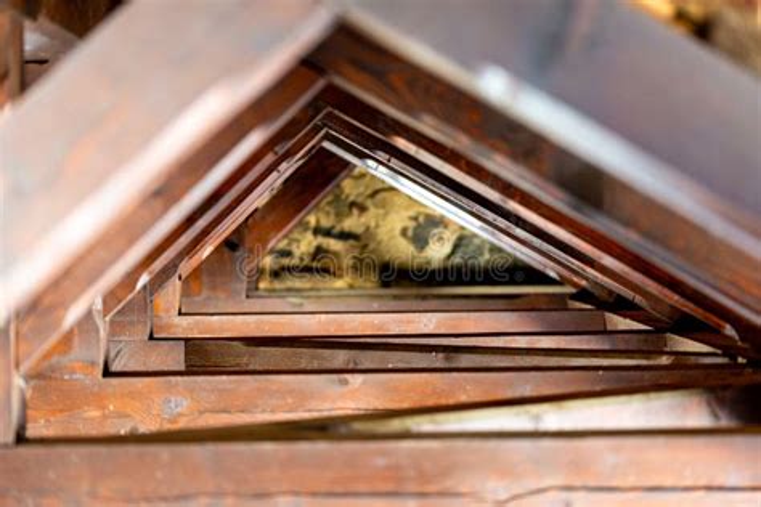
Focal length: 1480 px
### Going by depth from the camera, is the wooden plank at (373, 358) the nearer one relative to the spot at pixel (42, 191)?
nope

### i need the depth for the spot at pixel (575, 119)
I need it in metres. Tell me briefly.
Approximately 1.63 metres.

### The spot at pixel (312, 403) closer than 4 metres to the lens?
yep

### how far between the wooden plank at (373, 358) and the spot at pixel (103, 397)
I need it in metres. Tell me briefly.
0.58 metres

